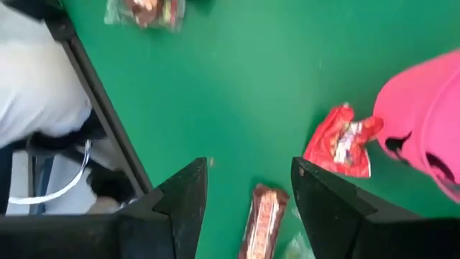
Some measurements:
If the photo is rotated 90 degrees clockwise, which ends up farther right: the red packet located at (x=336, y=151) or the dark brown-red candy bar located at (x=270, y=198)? the red packet
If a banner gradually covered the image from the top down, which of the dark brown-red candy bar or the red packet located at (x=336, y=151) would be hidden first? the red packet
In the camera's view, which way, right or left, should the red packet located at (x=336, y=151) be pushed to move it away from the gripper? right
